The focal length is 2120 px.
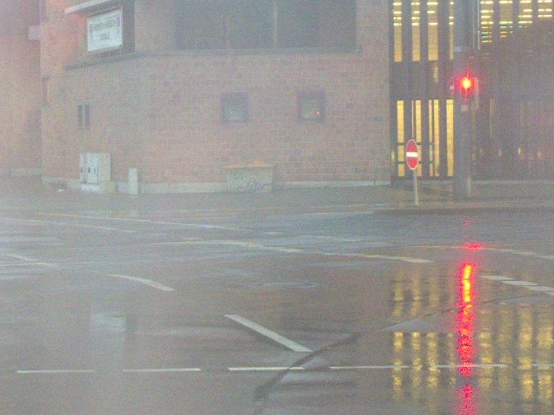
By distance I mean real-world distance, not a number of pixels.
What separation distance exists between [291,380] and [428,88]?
53.4 meters

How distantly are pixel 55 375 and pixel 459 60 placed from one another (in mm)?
53279

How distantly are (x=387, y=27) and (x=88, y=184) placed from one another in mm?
15951

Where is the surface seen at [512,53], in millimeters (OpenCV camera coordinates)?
(7231, -4699, 65544)

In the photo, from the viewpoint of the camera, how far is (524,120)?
214 ft

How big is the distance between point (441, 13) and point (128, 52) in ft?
47.6

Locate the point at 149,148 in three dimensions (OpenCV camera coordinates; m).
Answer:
(-4.14, -1.92, 68.70)

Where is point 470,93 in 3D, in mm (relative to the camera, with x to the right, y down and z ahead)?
(5341, -3139, 58913)

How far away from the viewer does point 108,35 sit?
75.4m

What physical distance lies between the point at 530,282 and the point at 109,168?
50.9m

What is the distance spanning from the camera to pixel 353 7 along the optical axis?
6852 centimetres

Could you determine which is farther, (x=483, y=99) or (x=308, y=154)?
(x=308, y=154)

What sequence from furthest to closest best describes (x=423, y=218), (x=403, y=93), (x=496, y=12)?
1. (x=403, y=93)
2. (x=496, y=12)
3. (x=423, y=218)

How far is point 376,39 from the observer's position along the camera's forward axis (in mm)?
66580

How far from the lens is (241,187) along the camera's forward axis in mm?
66783

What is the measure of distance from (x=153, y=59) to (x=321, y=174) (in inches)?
259

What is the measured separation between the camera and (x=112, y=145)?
7361cm

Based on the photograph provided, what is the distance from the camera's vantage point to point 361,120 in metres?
66.6

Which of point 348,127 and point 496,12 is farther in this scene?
point 348,127

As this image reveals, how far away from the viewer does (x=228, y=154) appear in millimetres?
66726

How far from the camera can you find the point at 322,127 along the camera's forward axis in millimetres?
66677

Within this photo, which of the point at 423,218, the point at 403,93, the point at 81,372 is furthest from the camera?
the point at 403,93

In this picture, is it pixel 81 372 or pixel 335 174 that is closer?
pixel 81 372
